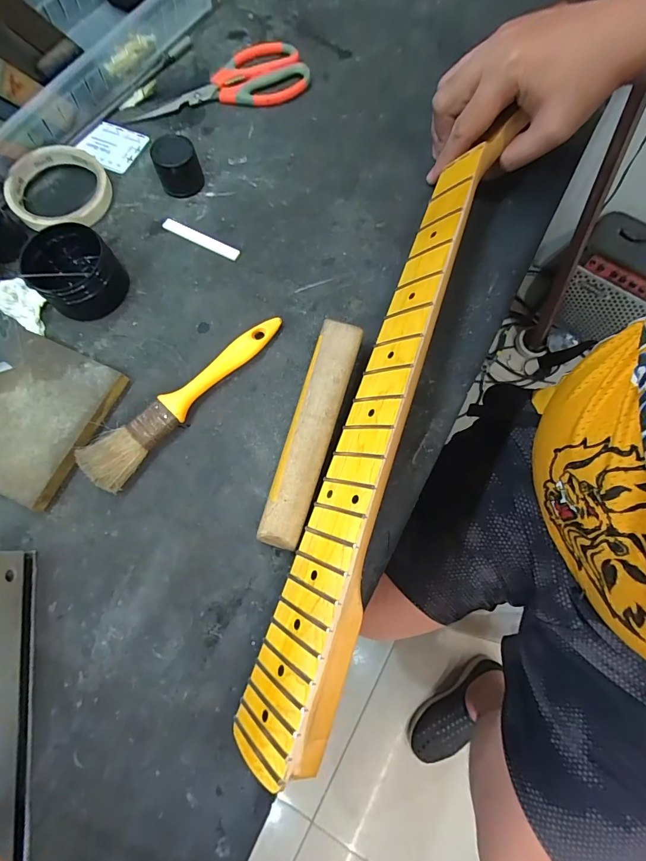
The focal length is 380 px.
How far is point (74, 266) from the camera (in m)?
0.307
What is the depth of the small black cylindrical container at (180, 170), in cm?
36.8
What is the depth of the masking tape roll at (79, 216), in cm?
37.2
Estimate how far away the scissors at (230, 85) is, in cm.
41.7
